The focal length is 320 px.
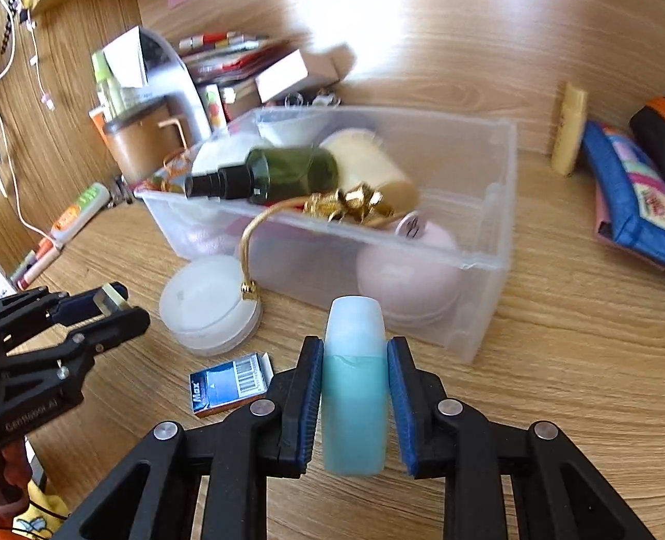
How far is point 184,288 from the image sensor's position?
19.4cm

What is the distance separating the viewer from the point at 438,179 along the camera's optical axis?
0.263 m

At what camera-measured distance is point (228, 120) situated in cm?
34.0

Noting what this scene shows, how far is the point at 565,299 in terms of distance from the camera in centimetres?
17.4

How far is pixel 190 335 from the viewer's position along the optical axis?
170mm

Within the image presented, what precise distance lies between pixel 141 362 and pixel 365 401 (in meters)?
0.173

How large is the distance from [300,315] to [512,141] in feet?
0.596

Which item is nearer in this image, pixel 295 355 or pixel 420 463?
pixel 420 463

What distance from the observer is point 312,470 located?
0.134 m

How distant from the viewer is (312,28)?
0.318 m

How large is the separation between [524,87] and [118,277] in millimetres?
473

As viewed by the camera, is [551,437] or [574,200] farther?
[574,200]

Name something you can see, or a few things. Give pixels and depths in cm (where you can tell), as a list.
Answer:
- clear plastic bin (491, 245)
- dark green spray bottle (274, 174): 17.5 cm
- wooden desk (589, 390): 12.8 cm
- small turquoise bottle (355, 390): 10.5 cm

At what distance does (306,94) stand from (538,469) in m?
0.387

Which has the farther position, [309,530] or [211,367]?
[211,367]

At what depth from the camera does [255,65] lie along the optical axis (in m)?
0.315

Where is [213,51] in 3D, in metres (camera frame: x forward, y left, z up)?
(0.317, 0.156, 0.277)

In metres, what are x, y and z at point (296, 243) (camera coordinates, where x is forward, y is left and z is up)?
(0.159, 0.018, 0.013)
